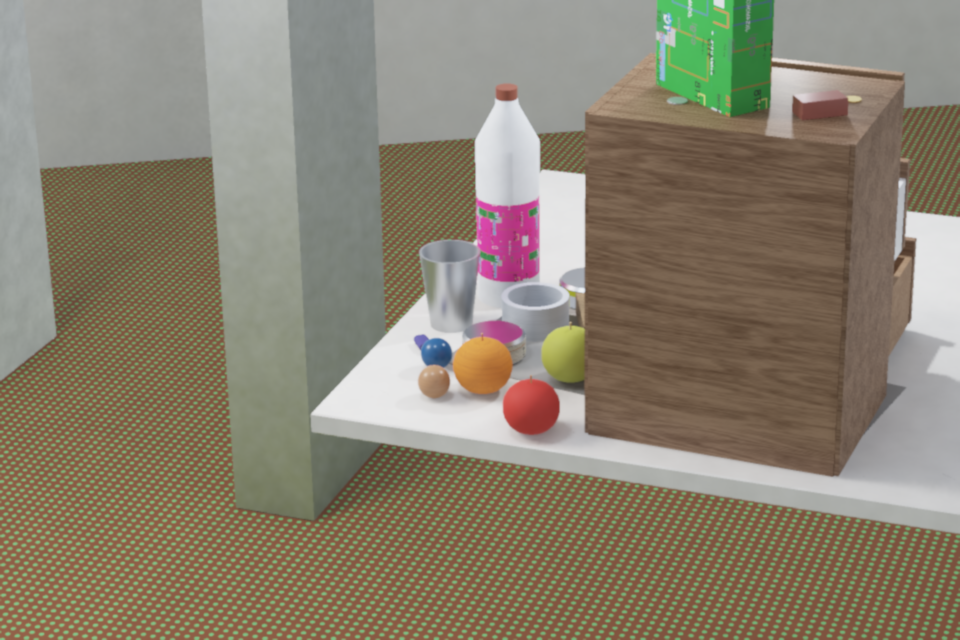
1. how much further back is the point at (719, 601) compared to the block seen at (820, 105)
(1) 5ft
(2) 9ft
1
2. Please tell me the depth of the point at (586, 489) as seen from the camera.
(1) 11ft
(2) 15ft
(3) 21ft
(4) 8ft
2
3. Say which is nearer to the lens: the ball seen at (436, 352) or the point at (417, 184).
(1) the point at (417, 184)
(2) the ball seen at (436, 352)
2
